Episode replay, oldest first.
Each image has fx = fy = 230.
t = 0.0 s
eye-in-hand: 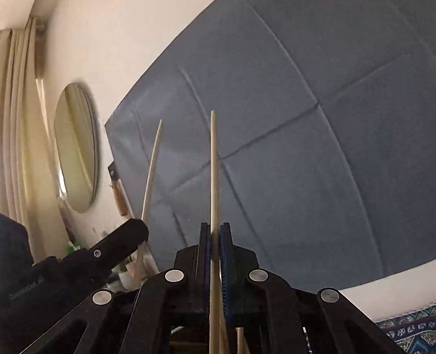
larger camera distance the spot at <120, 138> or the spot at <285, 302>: The spot at <120, 138>
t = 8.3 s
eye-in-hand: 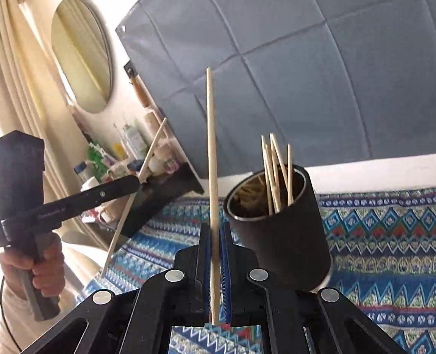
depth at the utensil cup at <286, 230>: 9 in
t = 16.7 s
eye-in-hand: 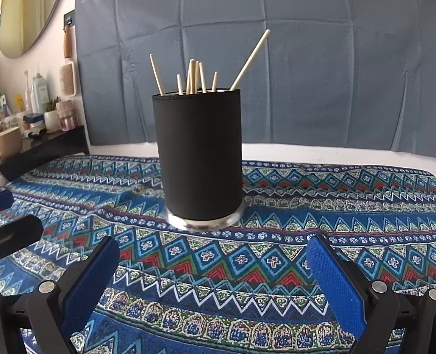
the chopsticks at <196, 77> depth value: 12 in
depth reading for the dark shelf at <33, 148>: 19 in
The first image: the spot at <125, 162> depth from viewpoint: 26 in
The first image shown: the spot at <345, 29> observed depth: 10 in
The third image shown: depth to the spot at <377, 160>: 20 in
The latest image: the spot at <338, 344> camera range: 5 in
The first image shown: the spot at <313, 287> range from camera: 14 in
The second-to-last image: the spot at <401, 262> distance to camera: 9 in
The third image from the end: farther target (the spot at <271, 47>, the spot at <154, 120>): The spot at <154, 120>
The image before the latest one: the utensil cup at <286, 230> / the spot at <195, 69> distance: 19 in
